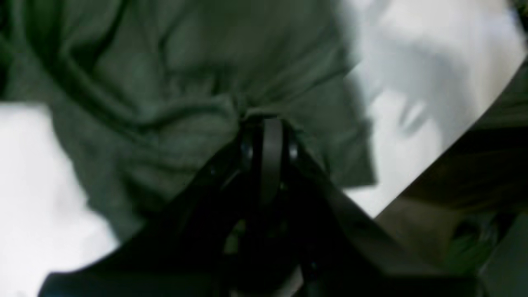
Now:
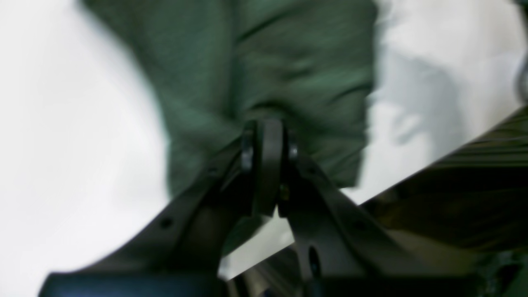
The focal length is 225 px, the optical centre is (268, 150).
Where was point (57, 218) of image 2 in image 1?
out of view
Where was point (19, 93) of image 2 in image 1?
out of view
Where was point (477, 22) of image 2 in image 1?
out of view
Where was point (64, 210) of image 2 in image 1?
out of view
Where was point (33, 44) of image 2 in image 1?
out of view
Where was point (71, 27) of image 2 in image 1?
out of view
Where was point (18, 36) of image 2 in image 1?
out of view
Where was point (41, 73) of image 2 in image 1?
out of view
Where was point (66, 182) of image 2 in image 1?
out of view
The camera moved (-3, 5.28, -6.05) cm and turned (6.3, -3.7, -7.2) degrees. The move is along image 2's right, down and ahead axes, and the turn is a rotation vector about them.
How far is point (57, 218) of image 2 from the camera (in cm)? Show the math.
Match in image 1: out of view, so can't triangulate
Depth ~ 12.9 cm
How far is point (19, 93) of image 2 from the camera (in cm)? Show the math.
Match in image 1: out of view, so can't triangulate
Depth ~ 12.5 cm
